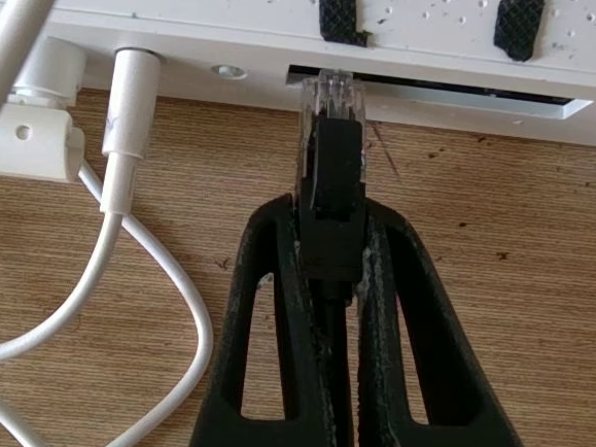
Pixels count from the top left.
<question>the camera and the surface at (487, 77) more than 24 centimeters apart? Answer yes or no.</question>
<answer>no</answer>
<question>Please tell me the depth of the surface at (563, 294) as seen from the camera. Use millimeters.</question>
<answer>170 millimeters</answer>
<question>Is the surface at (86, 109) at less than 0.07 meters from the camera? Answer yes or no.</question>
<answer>no</answer>
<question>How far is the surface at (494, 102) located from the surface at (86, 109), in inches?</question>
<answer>3.9 inches</answer>
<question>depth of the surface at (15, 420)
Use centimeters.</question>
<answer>14.1 centimeters</answer>
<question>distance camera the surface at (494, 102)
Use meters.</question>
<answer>0.154 meters</answer>
